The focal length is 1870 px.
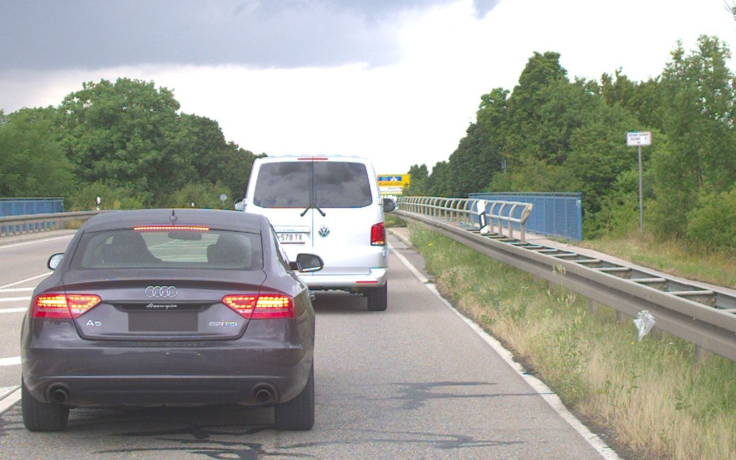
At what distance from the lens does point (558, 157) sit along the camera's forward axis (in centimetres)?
8002

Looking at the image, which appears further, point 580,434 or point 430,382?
point 430,382

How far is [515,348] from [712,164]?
2399cm

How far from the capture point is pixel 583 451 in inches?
435

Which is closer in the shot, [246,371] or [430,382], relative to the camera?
[246,371]

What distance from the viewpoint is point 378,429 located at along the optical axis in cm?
1213

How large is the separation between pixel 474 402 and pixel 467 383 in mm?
1431

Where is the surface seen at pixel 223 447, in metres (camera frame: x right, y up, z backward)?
(-0.87, -1.30, -11.28)

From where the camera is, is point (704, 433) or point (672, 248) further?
point (672, 248)

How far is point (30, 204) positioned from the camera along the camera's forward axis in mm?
65636

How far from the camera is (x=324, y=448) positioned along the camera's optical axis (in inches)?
443

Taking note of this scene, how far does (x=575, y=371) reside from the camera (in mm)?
12948

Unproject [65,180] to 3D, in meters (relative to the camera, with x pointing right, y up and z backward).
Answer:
(-12.15, 1.97, -75.24)

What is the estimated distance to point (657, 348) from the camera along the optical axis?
1460 centimetres

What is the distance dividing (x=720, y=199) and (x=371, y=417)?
25.3m

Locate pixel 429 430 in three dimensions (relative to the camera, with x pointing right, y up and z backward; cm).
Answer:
(39, -128, -1206)

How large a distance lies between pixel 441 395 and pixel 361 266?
8666 millimetres

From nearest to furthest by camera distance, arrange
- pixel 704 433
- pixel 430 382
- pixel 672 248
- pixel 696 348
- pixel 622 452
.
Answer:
pixel 704 433, pixel 622 452, pixel 696 348, pixel 430 382, pixel 672 248

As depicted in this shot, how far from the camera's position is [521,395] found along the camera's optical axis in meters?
14.0

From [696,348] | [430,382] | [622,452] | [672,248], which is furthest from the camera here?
[672,248]

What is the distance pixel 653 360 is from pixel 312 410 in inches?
133

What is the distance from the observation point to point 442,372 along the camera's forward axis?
51.9ft

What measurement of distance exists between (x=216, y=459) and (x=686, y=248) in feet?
97.3
